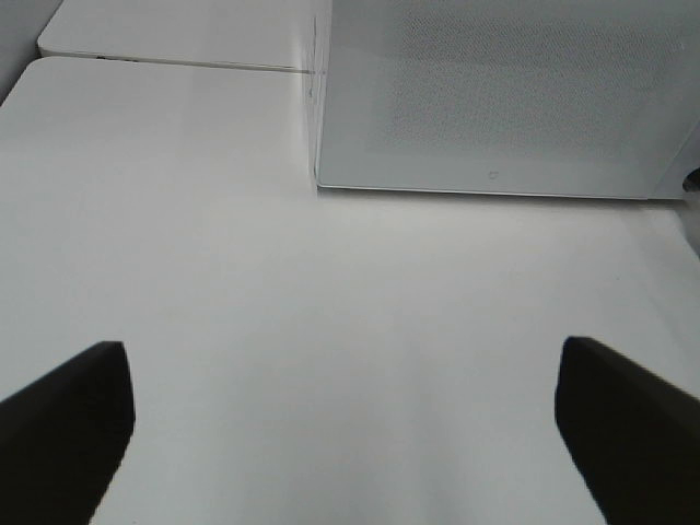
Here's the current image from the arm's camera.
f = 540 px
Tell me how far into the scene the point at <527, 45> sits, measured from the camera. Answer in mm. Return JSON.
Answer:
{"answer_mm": 426}
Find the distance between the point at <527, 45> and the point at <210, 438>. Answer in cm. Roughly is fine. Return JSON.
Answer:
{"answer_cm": 37}
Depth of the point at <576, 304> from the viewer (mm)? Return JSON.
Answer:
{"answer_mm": 464}
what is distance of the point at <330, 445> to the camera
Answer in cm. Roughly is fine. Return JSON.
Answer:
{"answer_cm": 36}
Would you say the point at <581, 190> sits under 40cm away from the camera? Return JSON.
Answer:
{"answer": false}
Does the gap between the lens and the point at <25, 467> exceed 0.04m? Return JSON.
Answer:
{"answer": true}
